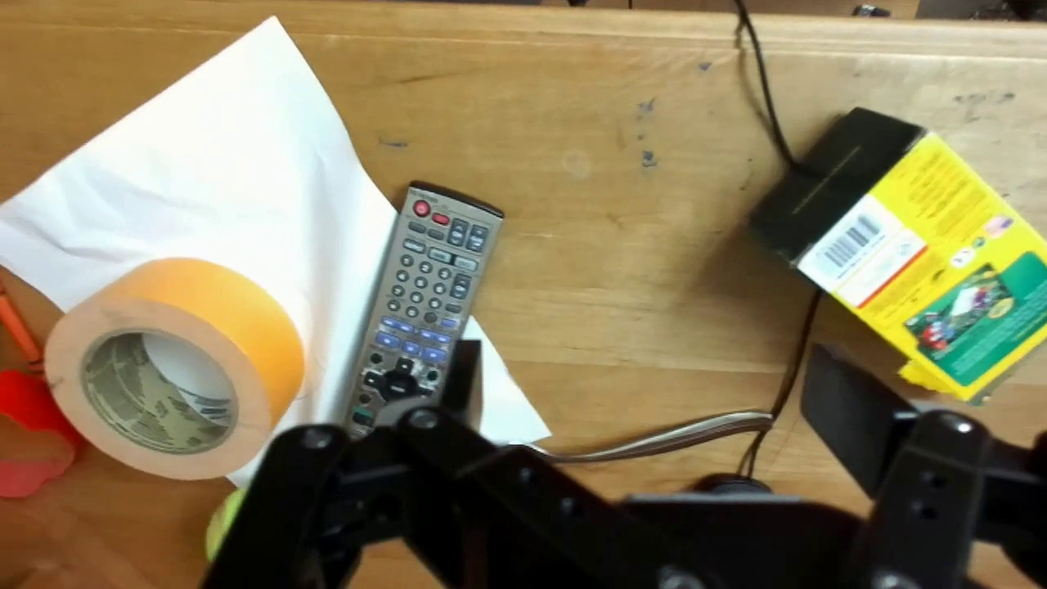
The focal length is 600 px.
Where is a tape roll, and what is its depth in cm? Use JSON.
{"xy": [176, 361], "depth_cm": 35.5}
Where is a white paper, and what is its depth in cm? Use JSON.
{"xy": [223, 181], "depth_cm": 31.3}
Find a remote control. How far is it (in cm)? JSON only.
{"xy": [448, 223], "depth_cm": 31.1}
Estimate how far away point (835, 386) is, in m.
0.143
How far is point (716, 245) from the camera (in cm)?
32.5
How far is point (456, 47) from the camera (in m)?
0.285
